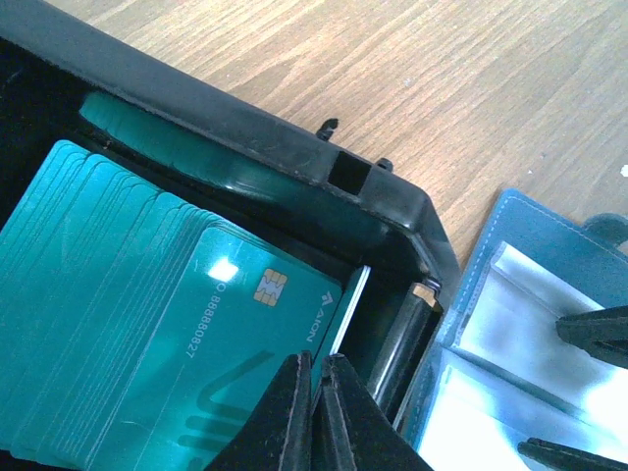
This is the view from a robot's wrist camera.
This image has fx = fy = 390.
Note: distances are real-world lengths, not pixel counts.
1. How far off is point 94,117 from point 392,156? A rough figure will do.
Around 11 centimeters, point to point.
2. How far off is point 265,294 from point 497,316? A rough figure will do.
Around 10 centimeters, point to point.
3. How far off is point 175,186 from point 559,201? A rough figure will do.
Around 16 centimeters, point to point.
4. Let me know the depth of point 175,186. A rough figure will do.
It's 13 centimeters away.
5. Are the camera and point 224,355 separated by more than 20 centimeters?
No.
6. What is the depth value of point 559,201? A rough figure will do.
Looks like 17 centimeters.
